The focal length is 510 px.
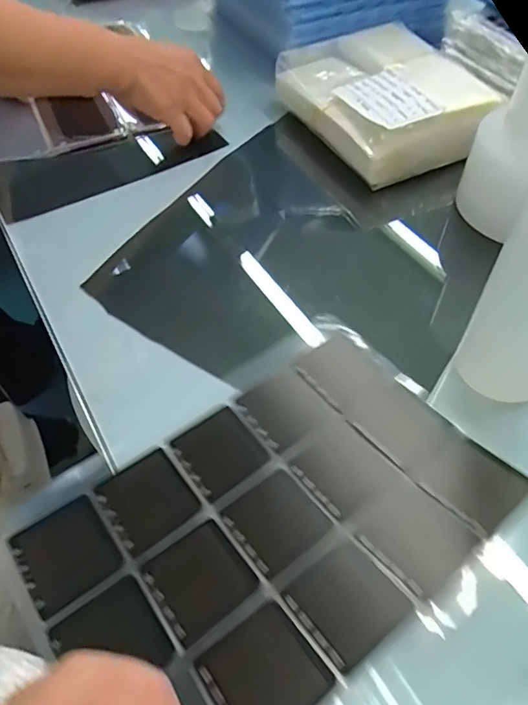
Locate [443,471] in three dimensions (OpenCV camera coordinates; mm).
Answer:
(116, 77, 328)

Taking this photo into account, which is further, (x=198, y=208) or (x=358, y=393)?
(x=198, y=208)

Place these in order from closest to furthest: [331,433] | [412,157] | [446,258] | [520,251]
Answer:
1. [520,251]
2. [331,433]
3. [412,157]
4. [446,258]

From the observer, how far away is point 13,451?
1.873 ft

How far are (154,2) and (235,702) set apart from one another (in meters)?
0.966

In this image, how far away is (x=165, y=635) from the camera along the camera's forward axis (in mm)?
257

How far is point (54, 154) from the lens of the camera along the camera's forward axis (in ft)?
1.761

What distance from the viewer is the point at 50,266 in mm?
456

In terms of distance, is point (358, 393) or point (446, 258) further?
point (446, 258)

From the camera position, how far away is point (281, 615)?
0.259 meters

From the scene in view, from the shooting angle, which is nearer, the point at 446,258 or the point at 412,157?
the point at 412,157

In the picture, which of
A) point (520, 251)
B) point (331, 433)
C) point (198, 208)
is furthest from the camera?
point (198, 208)

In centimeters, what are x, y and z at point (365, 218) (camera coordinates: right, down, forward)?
(10.4, -13.8, 52.3)

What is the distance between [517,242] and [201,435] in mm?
223

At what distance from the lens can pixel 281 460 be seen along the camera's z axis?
32.5 cm

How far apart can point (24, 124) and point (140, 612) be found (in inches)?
22.84

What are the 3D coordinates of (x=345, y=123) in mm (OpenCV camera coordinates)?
(81, -226, 501)

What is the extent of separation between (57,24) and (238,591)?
45.5 cm

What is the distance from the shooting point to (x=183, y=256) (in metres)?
1.721

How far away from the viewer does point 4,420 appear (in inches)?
23.71

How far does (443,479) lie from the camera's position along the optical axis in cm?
32.6

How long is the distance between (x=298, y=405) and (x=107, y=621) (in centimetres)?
17.2

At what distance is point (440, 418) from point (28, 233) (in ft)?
1.303
